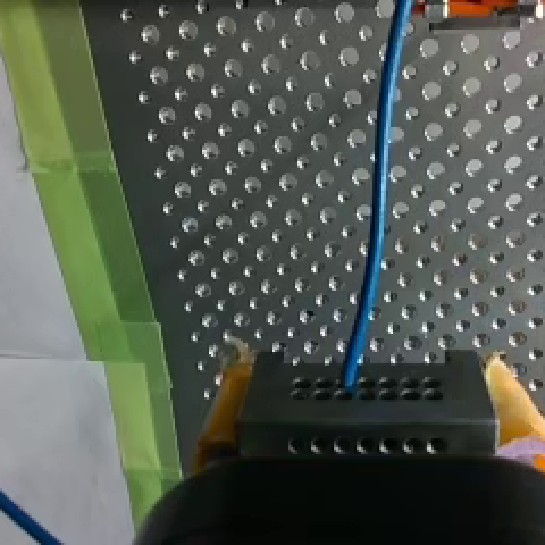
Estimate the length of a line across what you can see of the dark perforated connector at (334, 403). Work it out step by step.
Real size ≈ 4.3 cm
Edge pixels: (243, 405), (491, 402)
Apparent size = √((491 - 243)² + (405 - 402)²) = 248 px
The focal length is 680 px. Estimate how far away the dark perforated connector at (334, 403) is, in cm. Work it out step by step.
Distance = focal length · real size / apparent size = 680 · 4.3 / 248 = 11.8 cm
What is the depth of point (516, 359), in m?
0.396
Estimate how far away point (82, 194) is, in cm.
38.6
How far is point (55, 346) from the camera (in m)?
0.429
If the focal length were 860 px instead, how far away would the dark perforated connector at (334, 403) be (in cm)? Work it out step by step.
Distance = focal length · real size / apparent size = 860 · 4.3 / 248 = 14.9 cm
